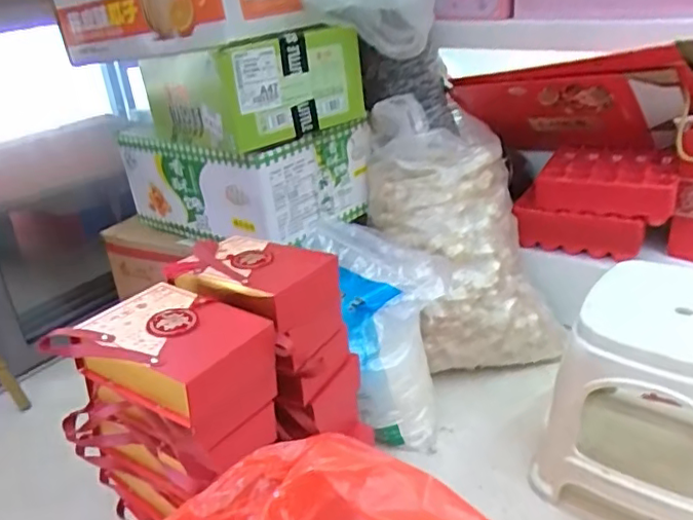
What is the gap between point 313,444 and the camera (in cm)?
51.3

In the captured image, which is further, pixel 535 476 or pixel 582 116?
pixel 582 116

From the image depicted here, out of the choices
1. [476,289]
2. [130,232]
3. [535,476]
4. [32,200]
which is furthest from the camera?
[32,200]

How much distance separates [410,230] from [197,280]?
0.477m

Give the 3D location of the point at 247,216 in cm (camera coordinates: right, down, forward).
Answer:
(-17.1, -7.6, 104.9)

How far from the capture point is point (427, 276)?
38.33 inches

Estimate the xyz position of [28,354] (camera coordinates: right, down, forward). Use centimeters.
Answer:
(-66.0, 19.5, 124.2)

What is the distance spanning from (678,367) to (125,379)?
2.009 ft

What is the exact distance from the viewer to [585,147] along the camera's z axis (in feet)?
4.052

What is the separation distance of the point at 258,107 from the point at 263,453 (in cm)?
56.7

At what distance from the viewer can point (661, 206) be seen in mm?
1073

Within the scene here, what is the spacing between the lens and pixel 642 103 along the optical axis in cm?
102.2

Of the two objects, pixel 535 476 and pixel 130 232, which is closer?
pixel 535 476

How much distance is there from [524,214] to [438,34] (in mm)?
370

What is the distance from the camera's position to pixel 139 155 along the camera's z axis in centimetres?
115.2

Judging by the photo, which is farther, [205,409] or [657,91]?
[657,91]

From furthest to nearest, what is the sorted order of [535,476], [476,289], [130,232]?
[130,232], [476,289], [535,476]

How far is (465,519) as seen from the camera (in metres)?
0.459

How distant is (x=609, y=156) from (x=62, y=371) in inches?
47.05

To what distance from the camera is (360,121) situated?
108.4 centimetres

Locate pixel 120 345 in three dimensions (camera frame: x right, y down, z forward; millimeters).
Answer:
(-230, 87, 611)

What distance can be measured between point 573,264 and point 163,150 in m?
0.804

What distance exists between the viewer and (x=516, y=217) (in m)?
1.177
